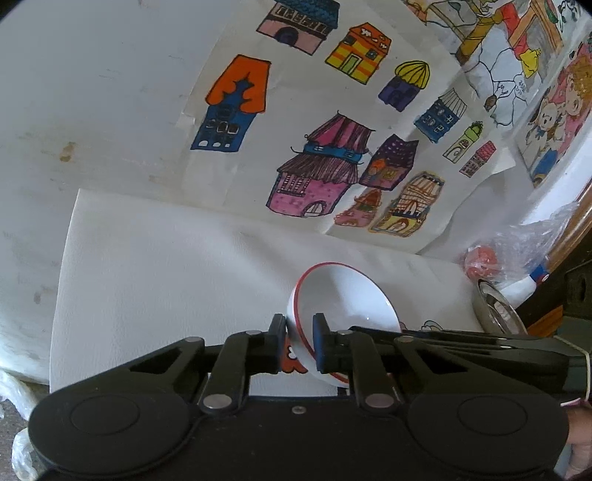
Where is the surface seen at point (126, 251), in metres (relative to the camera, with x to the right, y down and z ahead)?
(-0.114, -0.002, 0.159)

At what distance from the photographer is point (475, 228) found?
1.402 ft

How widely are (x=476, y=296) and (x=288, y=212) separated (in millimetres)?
341

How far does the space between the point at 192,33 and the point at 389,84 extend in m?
0.156

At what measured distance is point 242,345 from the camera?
3.63 inches

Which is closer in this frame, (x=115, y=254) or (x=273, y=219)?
(x=115, y=254)

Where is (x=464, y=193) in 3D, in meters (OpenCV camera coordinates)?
(0.240, -0.088, 0.341)

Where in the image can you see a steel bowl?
(498,311)

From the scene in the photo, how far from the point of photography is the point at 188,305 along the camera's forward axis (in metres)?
0.161

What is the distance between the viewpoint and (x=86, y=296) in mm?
125

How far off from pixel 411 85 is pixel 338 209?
14.7 centimetres

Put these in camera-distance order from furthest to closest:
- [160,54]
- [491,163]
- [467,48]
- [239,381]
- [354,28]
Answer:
[491,163]
[467,48]
[354,28]
[160,54]
[239,381]

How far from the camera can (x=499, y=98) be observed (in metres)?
0.219

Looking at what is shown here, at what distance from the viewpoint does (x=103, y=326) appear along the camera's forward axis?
0.121 m

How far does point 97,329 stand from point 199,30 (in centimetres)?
18.6

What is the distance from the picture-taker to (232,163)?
20.8 centimetres

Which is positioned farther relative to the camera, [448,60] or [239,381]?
[448,60]

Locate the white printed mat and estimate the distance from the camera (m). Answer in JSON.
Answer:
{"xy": [167, 266], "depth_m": 0.170}

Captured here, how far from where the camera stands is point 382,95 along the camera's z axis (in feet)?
0.642
